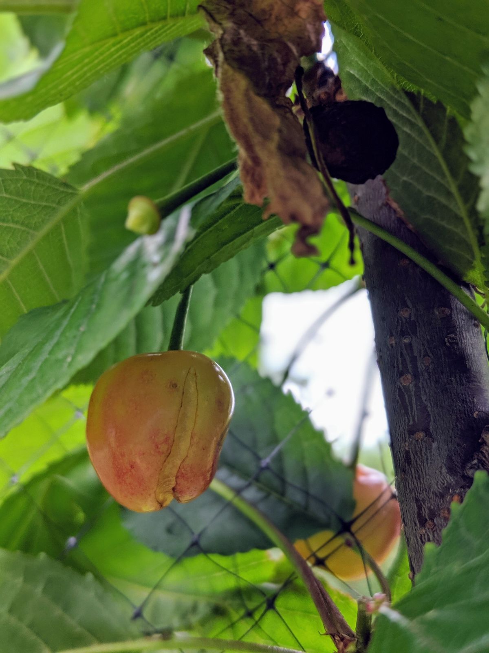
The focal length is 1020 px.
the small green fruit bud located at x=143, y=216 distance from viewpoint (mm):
127
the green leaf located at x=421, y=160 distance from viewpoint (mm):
161
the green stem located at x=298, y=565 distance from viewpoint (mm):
185
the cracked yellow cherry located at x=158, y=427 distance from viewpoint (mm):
161
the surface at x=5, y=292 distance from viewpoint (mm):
180
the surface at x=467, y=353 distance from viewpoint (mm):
155
